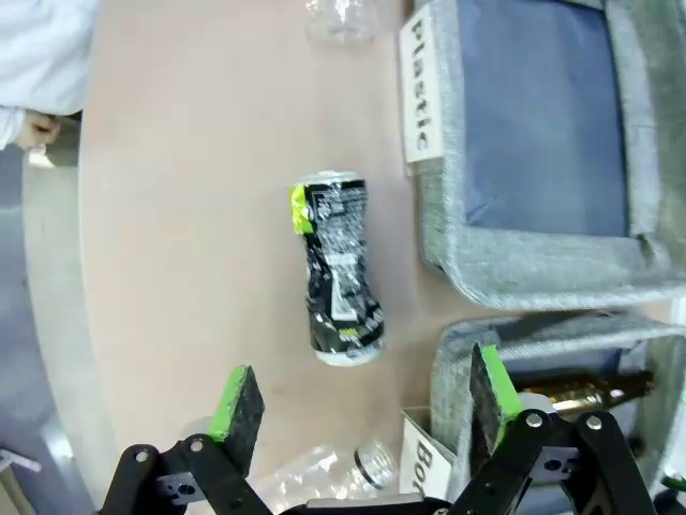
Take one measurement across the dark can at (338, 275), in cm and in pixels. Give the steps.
Physical span: about 13.3 cm
Endpoints: (324, 171), (350, 365)
Apparent span = sqrt((350 - 324)^2 + (365 - 171)^2) = 196 px
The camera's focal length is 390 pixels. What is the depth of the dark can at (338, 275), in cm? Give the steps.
Distance = focal length * physical span / apparent span = 390 * 13.3 / 196 = 26.5 cm
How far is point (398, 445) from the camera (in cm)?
32.8
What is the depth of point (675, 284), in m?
0.208
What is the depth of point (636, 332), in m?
0.232
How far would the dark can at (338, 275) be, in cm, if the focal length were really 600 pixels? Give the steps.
Distance = focal length * physical span / apparent span = 600 * 13.3 / 196 = 40.7 cm
